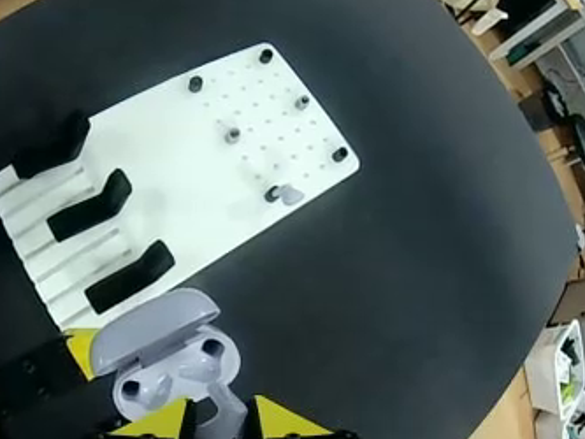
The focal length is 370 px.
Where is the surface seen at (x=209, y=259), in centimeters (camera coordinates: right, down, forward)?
(-6.3, 3.0, 28.0)

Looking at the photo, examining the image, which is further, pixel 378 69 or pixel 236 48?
pixel 378 69

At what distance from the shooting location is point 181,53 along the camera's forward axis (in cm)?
31.9

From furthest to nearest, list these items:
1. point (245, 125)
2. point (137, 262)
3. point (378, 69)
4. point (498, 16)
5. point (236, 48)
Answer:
1. point (498, 16)
2. point (378, 69)
3. point (236, 48)
4. point (245, 125)
5. point (137, 262)

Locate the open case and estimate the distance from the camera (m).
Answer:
[157,355], 0.114 m

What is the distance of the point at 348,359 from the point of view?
0.307 metres

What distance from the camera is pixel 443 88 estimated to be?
0.444 metres

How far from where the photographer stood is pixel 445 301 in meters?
0.362

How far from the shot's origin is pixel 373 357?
31.6cm

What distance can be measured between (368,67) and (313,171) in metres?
0.165

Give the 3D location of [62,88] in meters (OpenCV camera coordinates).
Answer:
(-0.197, -0.125, 0.271)

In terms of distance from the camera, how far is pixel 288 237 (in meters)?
0.312

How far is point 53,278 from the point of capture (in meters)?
0.229

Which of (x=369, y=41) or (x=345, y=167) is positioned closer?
(x=345, y=167)

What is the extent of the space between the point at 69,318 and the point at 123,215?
0.089 m

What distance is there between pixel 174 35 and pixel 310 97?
0.146 meters

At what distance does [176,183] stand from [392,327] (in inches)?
9.09

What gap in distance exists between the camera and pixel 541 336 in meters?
1.336
